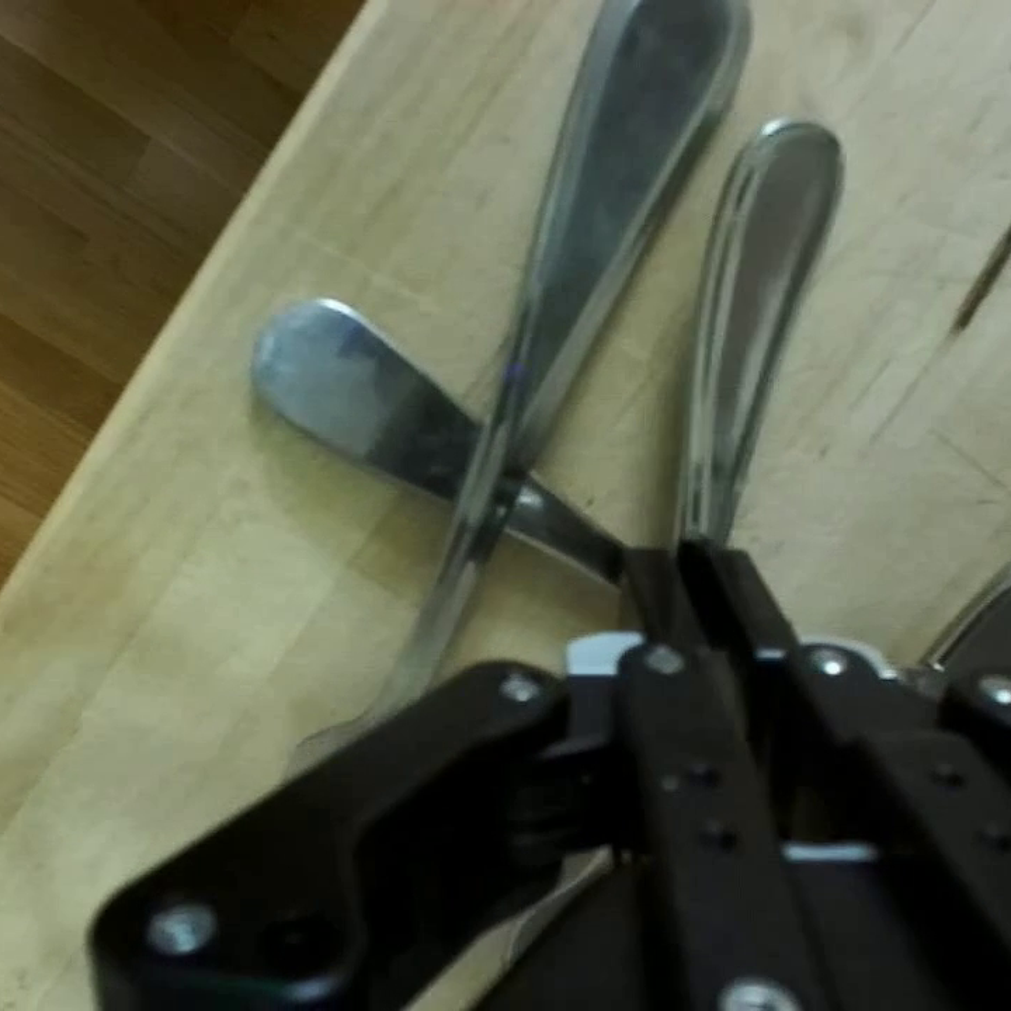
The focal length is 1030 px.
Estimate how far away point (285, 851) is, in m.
0.093
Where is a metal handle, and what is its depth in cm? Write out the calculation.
Pixel: (753, 296)
Edges: (676, 511), (805, 121)
Apparent size = √((805 - 676)² + (511 - 121)²) = 411 px
True size ≈ 6.4 cm
Depth = focal length × true size / apparent size = 1030 × 6.4 / 411 = 16.0 cm
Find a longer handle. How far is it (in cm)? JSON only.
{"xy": [593, 238], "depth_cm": 15.5}
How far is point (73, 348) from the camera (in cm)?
103.8
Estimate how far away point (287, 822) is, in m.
0.096
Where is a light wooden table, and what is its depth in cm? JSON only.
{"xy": [150, 674], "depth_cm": 17.8}
